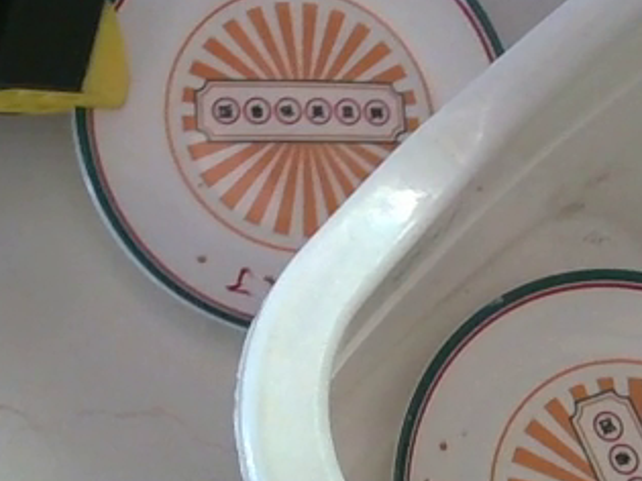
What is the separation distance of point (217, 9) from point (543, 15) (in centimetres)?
15.6

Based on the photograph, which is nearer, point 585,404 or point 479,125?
point 479,125

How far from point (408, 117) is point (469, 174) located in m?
0.18

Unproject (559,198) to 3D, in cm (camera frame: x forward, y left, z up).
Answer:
(33.5, -9.5, 1.7)

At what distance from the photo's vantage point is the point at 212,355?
307mm

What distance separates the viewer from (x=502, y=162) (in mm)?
176

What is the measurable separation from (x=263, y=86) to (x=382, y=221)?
193 mm

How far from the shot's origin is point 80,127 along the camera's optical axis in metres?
0.31

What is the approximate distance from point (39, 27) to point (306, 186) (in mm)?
122

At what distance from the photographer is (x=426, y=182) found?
156 mm

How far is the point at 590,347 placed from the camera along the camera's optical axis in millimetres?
327

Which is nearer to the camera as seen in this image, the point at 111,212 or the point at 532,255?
the point at 111,212

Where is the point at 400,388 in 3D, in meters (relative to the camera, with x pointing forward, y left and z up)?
(0.314, -0.030, -0.057)

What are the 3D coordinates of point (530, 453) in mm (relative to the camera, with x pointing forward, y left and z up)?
(309, -78, -80)

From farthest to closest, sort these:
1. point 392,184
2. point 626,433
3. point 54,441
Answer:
point 626,433 → point 54,441 → point 392,184

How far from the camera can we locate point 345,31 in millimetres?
343

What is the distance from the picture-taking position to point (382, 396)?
1.023 ft

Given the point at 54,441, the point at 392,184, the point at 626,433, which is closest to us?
the point at 392,184

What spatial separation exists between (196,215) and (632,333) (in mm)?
179

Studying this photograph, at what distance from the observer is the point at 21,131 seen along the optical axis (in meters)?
0.33

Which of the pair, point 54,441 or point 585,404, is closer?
point 54,441

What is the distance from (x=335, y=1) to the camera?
0.34 meters

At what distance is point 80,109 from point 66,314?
0.264 feet
